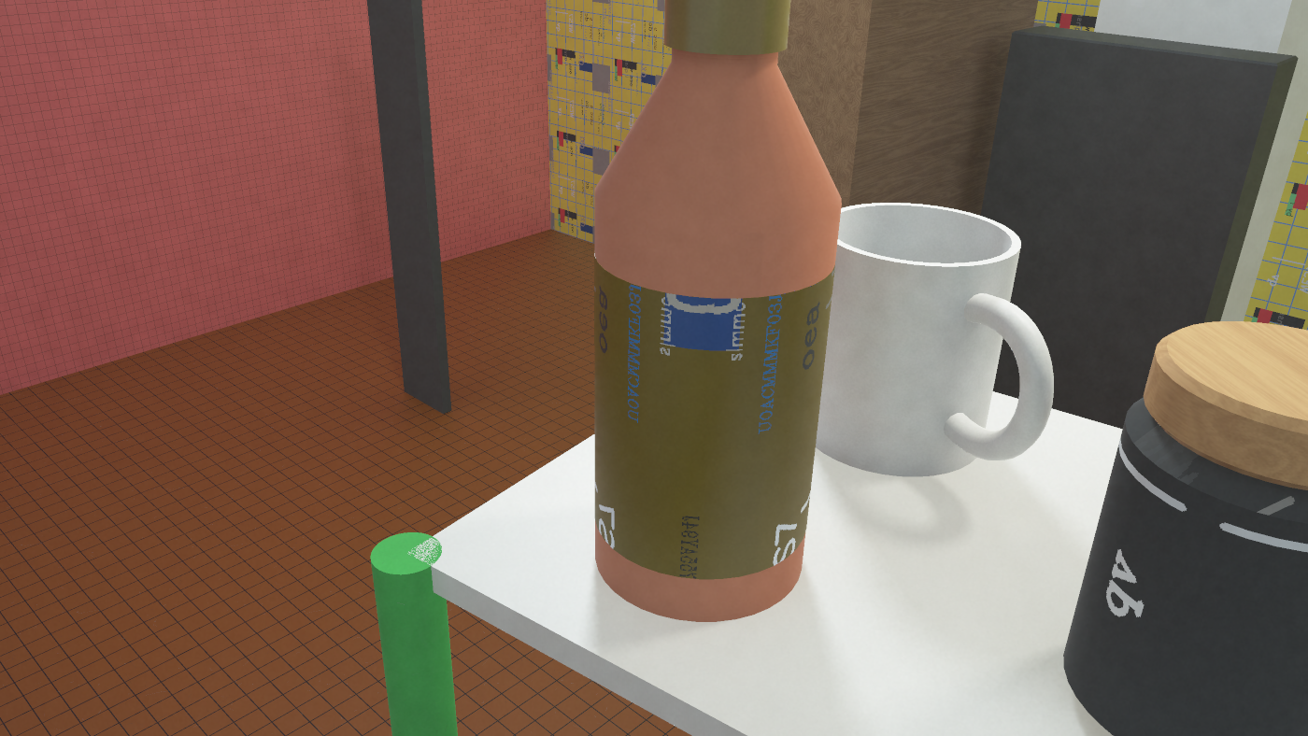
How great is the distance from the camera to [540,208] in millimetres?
4635

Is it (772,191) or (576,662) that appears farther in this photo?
(576,662)

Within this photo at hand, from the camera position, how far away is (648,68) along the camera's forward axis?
158.18 inches

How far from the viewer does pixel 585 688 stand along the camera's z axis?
2.092 m

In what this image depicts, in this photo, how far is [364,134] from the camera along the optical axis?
383.4cm

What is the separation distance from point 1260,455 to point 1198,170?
186.7 centimetres

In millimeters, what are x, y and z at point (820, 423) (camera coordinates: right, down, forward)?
(60, 20, 368)

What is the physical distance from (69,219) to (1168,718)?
354.1cm

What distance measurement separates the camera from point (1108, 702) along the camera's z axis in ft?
0.797

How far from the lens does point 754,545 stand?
27.8 centimetres

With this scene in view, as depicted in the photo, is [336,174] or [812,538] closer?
[812,538]

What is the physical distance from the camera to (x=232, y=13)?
10.902ft

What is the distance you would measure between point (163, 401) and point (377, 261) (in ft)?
3.713

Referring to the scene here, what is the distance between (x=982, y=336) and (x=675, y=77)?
154mm

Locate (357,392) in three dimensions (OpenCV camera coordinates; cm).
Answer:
(-94.4, 7.9, 322.9)

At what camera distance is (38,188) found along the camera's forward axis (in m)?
3.057

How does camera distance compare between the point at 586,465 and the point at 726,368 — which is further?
the point at 586,465
